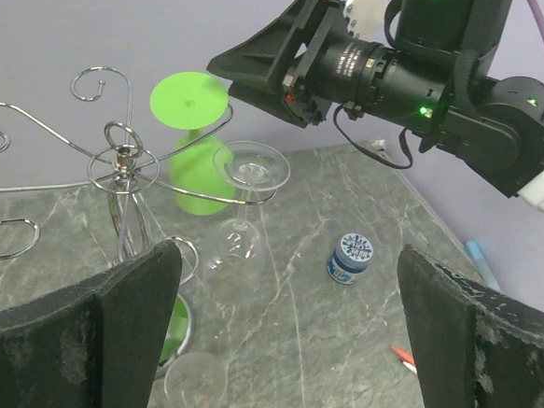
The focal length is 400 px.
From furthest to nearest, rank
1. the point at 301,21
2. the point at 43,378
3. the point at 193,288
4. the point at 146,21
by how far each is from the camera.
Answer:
the point at 193,288, the point at 146,21, the point at 301,21, the point at 43,378

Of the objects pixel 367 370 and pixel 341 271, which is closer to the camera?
pixel 367 370

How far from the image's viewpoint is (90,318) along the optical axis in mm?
90

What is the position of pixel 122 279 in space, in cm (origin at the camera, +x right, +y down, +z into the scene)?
(-3.8, 1.9, 10.6)

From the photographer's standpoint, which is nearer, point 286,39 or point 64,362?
point 64,362

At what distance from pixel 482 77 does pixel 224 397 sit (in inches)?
19.32

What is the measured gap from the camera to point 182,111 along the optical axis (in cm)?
39.8

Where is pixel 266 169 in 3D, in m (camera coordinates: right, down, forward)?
(-0.004, -0.031, 0.365)

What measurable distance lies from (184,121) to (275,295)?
36.7 cm

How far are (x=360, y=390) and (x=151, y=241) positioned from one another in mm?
405

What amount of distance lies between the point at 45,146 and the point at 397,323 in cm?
64.0

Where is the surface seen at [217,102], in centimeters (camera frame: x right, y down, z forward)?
(-5.3, -10.1, 40.5)

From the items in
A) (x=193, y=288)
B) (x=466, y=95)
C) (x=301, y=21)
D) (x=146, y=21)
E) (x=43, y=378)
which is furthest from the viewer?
(x=193, y=288)

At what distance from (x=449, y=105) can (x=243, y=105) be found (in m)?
0.524

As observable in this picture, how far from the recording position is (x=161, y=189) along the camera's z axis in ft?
2.499

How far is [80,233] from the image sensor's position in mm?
670

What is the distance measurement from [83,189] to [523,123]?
68.6 centimetres

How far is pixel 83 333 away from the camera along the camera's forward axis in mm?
87

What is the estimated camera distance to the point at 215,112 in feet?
1.298

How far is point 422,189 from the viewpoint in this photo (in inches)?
37.45

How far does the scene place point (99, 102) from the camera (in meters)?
0.639

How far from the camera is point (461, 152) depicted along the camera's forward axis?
287 millimetres

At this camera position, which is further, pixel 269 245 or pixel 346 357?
pixel 269 245
